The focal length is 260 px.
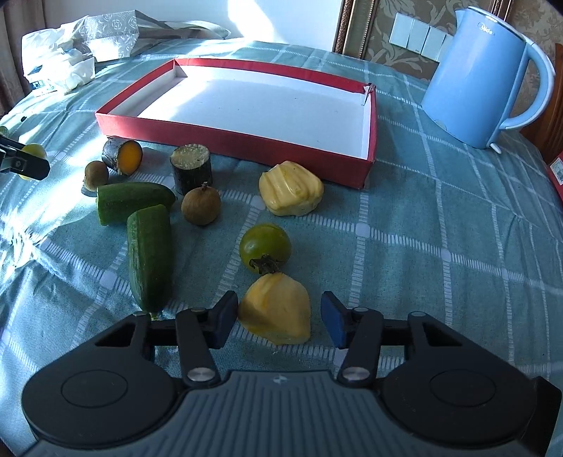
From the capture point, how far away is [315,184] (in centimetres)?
20.4

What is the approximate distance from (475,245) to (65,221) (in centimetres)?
41.0

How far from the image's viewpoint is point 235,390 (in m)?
0.05

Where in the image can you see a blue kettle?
[484, 74]

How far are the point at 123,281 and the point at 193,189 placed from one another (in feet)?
0.29

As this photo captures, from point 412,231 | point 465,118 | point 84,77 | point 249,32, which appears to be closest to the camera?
point 412,231

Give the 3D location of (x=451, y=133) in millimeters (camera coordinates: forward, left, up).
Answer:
(338, -281, 165)

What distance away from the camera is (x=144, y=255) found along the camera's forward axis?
154 mm

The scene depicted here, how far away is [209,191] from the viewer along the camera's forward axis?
7.58 inches

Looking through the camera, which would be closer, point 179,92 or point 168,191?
point 168,191

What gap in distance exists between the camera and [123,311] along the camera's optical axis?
0.16 metres

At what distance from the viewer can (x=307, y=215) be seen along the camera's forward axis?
218 millimetres

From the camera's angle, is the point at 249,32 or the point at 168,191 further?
the point at 249,32

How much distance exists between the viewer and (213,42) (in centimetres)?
47.5

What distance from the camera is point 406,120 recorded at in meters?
0.34

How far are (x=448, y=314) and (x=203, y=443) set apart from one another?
0.21m

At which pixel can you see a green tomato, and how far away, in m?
(265, 246), 0.165 m

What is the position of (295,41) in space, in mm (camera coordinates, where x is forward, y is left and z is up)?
(607, -46, 555)

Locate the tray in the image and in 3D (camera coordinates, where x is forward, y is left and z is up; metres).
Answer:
(229, 141), at (0.224, 0.045, 0.084)

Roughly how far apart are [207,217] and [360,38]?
60.1cm
